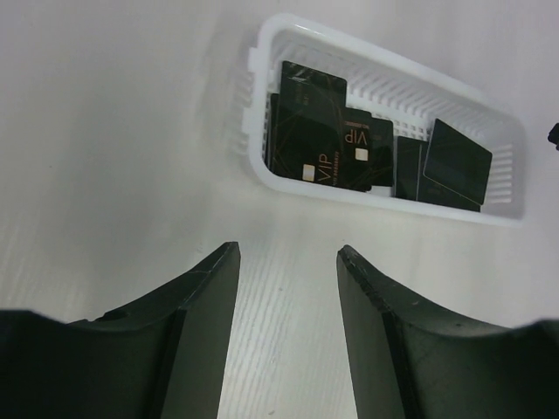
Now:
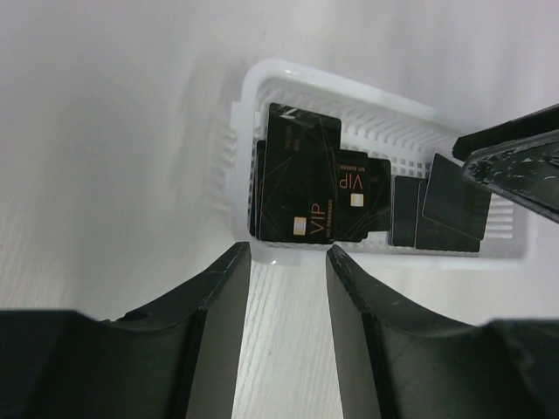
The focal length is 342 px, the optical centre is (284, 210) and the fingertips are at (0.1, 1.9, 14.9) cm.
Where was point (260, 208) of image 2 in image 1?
[272, 153]
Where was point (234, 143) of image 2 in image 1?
[251, 85]
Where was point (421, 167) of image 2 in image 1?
[422, 132]
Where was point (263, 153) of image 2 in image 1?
[276, 104]
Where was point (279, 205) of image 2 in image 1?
[289, 152]
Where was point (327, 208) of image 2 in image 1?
[333, 158]
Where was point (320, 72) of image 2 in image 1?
[330, 29]
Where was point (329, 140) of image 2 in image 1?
[336, 98]
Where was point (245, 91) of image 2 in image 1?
[262, 39]
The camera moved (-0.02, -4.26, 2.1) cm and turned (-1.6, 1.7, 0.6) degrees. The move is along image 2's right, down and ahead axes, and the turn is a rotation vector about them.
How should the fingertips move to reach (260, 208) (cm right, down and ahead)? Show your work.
Same point in image 1: (272, 153)
Lens distortion: small
Without the rotation = (272, 153) rotated by (1.6, -1.7, -0.6) degrees = (261, 143)
Shift in y = 143 − 208 = -65 px
Pixels from centre = 143 − 210 = -67 px
Depth = (focal length × move down − pixels from centre × move ahead) ÷ shift = (342 × (-4.26) − (-67) × 2.1) ÷ (-65) = (-1456.92 − (-140.7)) ÷ (-65) = -1316.22 ÷ (-65) = 20.2 cm
Right of the camera = (x − centre x) × depth ÷ focal length = (260 − 284) × 20.2 ÷ 342 = -1.4 cm
Down from the camera = (y − centre y) × depth ÷ focal length = (208 − 210) × 20.2 ÷ 342 = -0.1 cm
From the fingertips = (right, down, depth) − fingertips = (-1.4, -0.1, 20.2) − (0.1, 1.9, 14.9) = (-1.5, -2.0, 5.3) cm
Would closing now pinch that exact spot? no
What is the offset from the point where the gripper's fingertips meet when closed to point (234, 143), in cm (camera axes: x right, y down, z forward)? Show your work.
Same point in image 1: (251, 85)
Lens distortion: small
Without the rotation = (251, 85) rotated by (1.6, -1.7, -0.6) degrees = (239, 74)
Shift in y = 74 − 143 = -69 px
Pixels from centre = 74 − 210 = -136 px
Depth = (focal length × move down − pixels from centre × move ahead) ÷ shift = (342 × (-4.26) − (-136) × 2.1) ÷ (-69) = (-1456.92 − (-285.6)) ÷ (-69) = -1171.32 ÷ (-69) = 17.0 cm
Right of the camera = (x − centre x) × depth ÷ focal length = (234 − 284) × 17.0 ÷ 342 = -2.5 cm
Down from the camera = (y − centre y) × depth ÷ focal length = (143 − 210) × 17.0 ÷ 342 = -3.3 cm
From the fingertips = (right, down, depth) − fingertips = (-2.5, -3.3, 17.0) − (0.1, 1.9, 14.9) = (-2.6, -5.2, 2.1) cm
Would closing now pinch that exact spot? no
